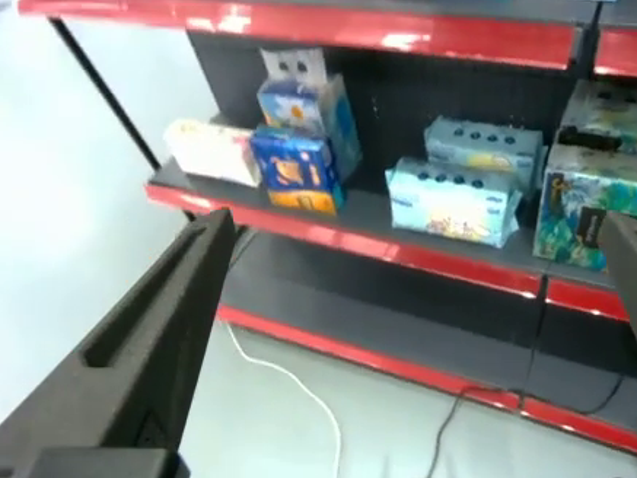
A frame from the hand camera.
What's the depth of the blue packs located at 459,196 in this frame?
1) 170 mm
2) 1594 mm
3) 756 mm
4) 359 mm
3
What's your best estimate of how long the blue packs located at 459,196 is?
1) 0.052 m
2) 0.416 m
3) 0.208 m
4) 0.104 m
3
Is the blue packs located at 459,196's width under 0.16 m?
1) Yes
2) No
1
